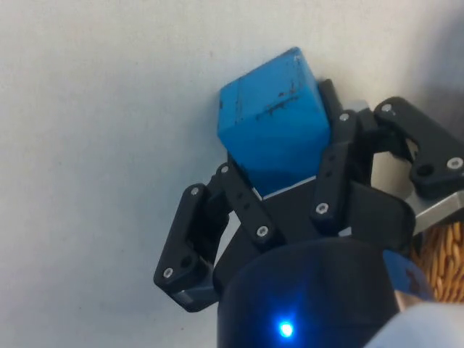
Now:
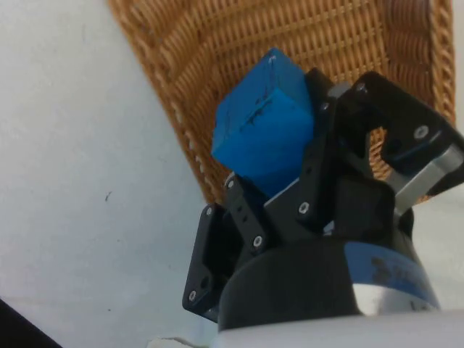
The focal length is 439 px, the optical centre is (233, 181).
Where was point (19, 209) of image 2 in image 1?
[84, 269]
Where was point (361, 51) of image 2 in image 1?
out of view
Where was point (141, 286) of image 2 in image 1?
out of view
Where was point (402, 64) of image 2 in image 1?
out of view
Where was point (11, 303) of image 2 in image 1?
out of view
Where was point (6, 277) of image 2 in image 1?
out of view
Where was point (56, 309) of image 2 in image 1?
out of view
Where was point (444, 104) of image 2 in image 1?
out of view
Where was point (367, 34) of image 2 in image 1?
out of view
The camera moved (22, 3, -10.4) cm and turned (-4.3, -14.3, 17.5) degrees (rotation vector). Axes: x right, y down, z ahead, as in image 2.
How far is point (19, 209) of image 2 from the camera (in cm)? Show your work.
In image 1: (84, 269)
Lens distortion: small
Corrected for the turn = (84, 269) rotated by (4.3, 14.3, -17.5) degrees = (225, 255)
Disparity in x = 225 - 19 = 206 px
Pixels from centre = 225 - 233 = -8 px
Depth = (focal length × move right - pixels from centre × move ahead) / disparity = (439 × 22 - (-8) × (-10.4)) / 206 = (9658 - 83.2) / 206 = 9574.8 / 206 = 46.5 cm
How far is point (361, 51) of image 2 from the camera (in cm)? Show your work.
In image 1: out of view, so can't triangulate
Depth by eye ≈ 33.2 cm
